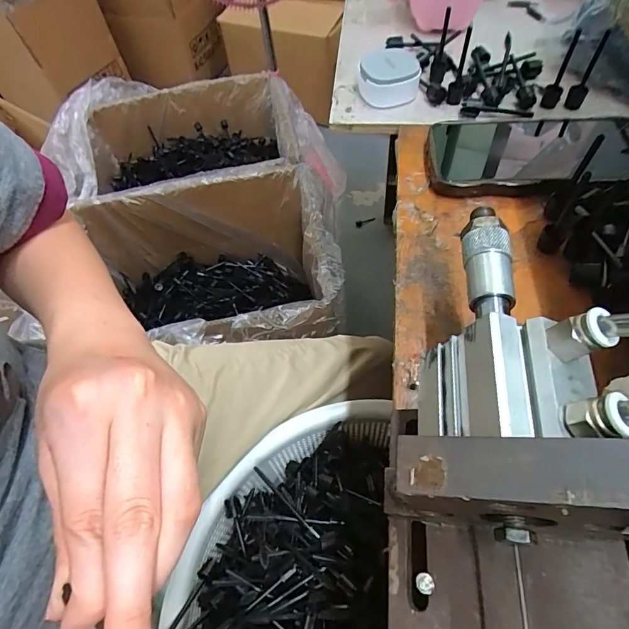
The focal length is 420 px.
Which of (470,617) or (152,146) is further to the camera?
(152,146)

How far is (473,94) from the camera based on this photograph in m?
0.38

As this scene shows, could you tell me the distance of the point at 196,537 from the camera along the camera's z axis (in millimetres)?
389

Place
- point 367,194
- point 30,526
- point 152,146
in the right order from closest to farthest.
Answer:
point 30,526, point 152,146, point 367,194

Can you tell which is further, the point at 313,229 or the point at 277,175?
the point at 277,175

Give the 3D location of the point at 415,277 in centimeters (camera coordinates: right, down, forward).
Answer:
(7.1, -2.6, 29.6)

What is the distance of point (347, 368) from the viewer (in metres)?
0.47

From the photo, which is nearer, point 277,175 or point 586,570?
point 586,570

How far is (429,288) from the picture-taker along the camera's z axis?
0.29m

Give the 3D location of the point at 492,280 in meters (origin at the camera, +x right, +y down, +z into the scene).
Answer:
(0.087, -0.017, 0.206)

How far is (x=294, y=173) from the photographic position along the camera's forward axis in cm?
74.7

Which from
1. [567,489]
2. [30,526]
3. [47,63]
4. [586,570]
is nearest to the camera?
[567,489]

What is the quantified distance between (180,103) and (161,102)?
45 millimetres

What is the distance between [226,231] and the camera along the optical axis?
841 mm

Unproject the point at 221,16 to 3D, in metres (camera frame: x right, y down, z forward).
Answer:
(-0.307, -0.987, 1.404)

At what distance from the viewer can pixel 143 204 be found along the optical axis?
29.94 inches

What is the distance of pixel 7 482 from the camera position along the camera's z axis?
247 millimetres

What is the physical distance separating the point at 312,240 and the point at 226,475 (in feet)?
1.27

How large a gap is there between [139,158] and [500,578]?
1.09 m

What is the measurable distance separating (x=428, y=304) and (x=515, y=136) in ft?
0.72

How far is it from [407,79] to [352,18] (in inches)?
7.20

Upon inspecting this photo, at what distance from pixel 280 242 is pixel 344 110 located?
19.04 inches

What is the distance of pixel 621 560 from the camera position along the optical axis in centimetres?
16.3
